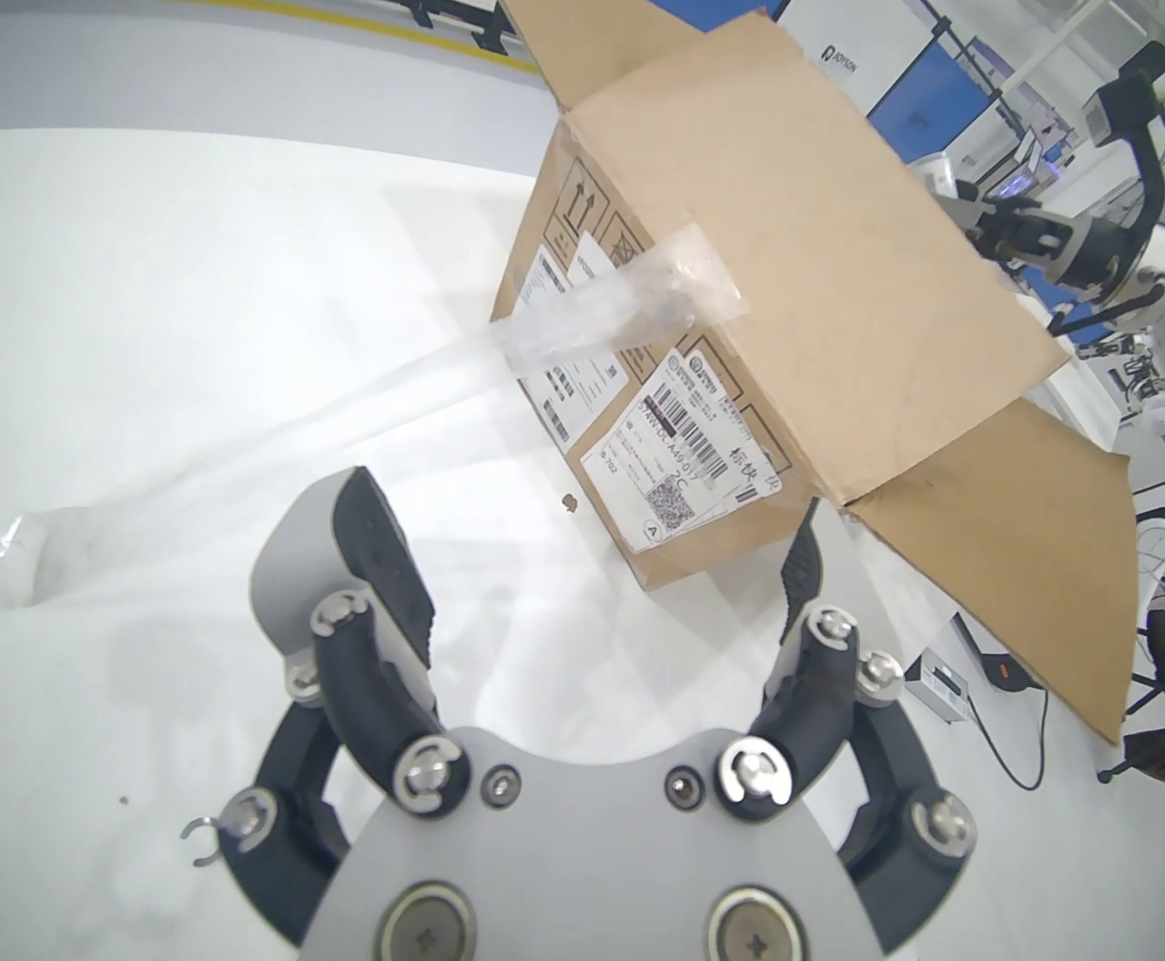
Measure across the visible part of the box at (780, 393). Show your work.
Real size ≈ 23.8 cm
Opposite edges: (611, 532), (966, 243)
Apparent size = √((966 - 611)² + (532 - 243)²) = 458 px
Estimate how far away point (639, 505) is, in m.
0.267
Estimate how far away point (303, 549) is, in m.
0.085
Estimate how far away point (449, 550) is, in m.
0.258
